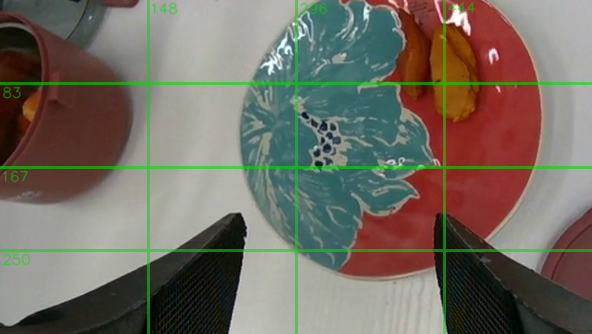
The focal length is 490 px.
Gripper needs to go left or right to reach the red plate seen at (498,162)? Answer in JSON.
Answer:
{"value": "right"}
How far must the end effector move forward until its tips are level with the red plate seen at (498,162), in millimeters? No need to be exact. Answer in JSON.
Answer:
{"value_mm": 114}
